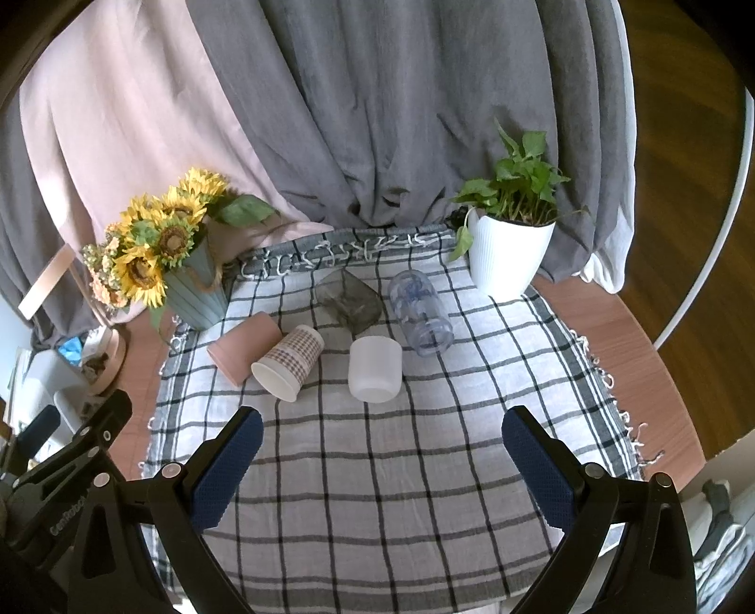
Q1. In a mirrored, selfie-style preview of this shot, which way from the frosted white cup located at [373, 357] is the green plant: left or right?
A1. left

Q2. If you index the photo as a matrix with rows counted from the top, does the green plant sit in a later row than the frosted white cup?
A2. no

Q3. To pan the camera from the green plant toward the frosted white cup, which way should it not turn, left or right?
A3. right

